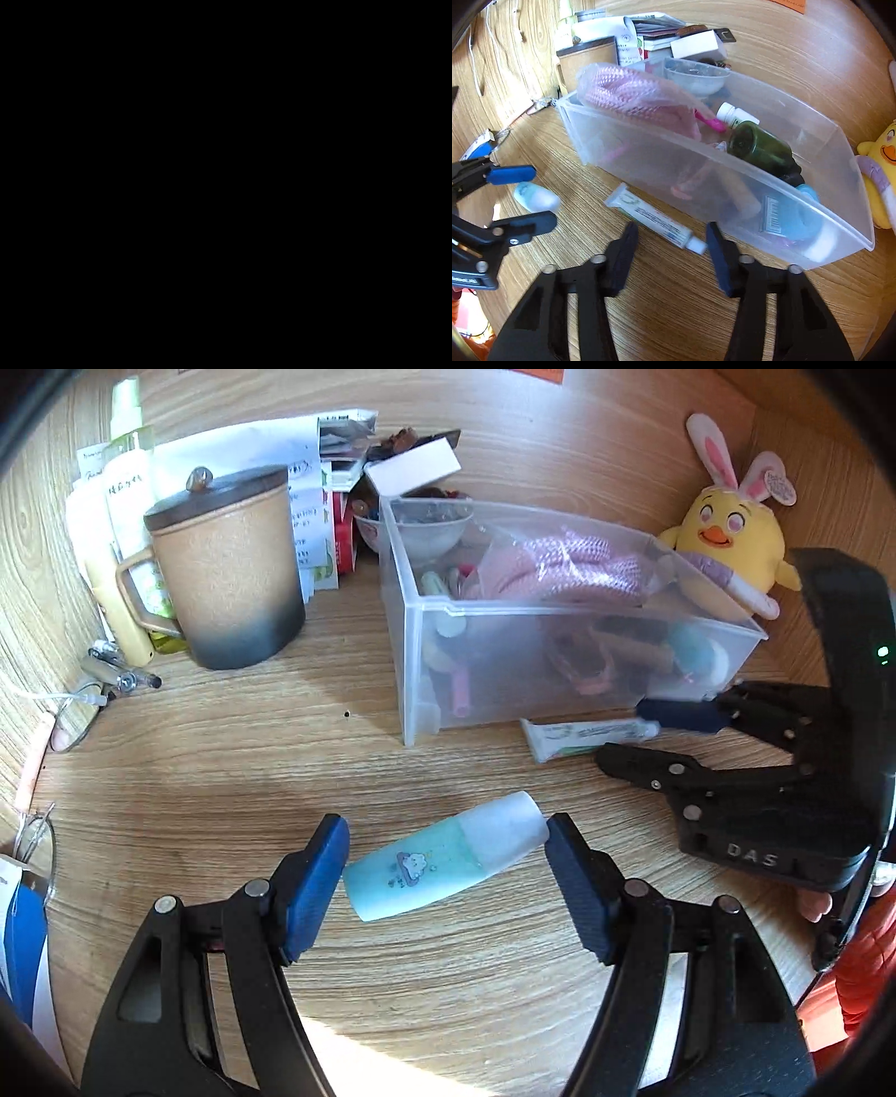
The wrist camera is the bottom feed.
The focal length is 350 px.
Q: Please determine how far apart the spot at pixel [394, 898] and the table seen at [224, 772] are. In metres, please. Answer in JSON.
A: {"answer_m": 0.109}
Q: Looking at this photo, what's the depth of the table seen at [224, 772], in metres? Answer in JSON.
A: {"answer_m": 0.145}
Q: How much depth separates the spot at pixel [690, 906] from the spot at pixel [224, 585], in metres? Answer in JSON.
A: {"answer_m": 0.075}
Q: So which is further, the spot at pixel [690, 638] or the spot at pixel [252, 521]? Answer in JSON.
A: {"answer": "spot at pixel [690, 638]"}
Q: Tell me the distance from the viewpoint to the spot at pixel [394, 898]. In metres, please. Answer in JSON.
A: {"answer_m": 0.099}
